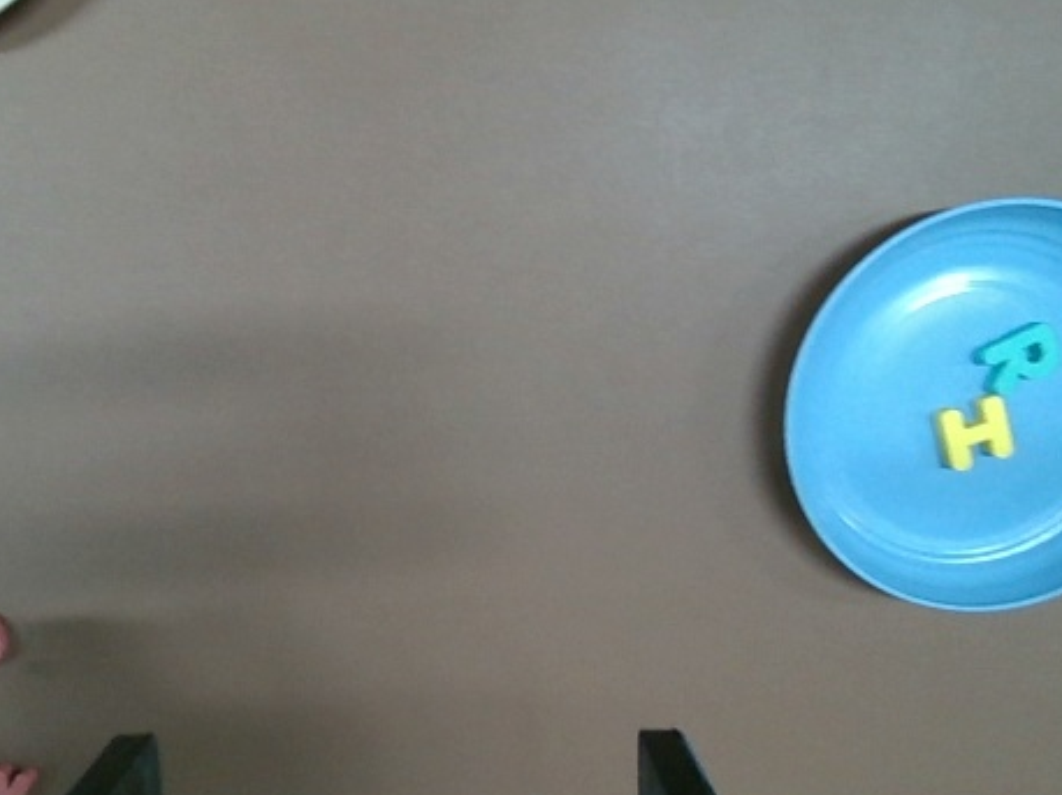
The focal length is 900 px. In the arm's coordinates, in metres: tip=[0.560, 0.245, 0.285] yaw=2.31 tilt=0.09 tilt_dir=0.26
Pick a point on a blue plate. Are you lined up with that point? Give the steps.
Blue plate: at (993, 399)
Going straight down, the gripper lands at: (455, 433)
Error right in the picture ≈ 0.260 m
Error up in the picture ≈ 0.017 m
Picture right, in the arm's axes = (cos(yaw), sin(yaw)) = (cos(2.31), sin(2.31)) = (-0.674, 0.739)
Picture up, in the arm's axes = (-sin(yaw), cos(yaw)) = (-0.739, -0.674)
Move = error right · picture right + error up · picture up = 0.260 · (-0.674, 0.739) + 0.017 · (-0.739, -0.674) = (-0.188, 0.181) m
Target = tip + move = (0.560, 0.245) + (-0.188, 0.181) = (0.372, 0.426) m
Length of the move = √((-0.188)² + 0.181²) = 0.261 m
Lined up (within 0.02 m)? 0.261 ≥ 0.02, so no
